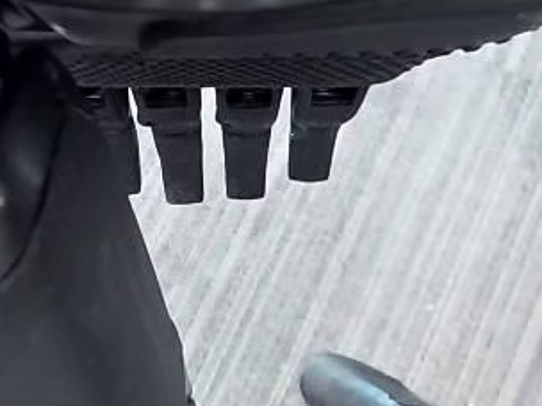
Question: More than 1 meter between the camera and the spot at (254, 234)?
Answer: Nope.

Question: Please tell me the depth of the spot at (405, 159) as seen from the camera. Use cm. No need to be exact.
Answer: Looks like 63 centimeters.

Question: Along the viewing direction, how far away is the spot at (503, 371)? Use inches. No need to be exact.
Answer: About 24 inches.

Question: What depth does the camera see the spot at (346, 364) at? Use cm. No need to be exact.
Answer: It's 60 centimeters away.

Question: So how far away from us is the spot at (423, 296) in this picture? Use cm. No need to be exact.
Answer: Looks like 62 centimeters.

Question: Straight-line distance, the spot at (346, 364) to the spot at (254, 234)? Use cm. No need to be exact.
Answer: Estimated: 17 centimeters.

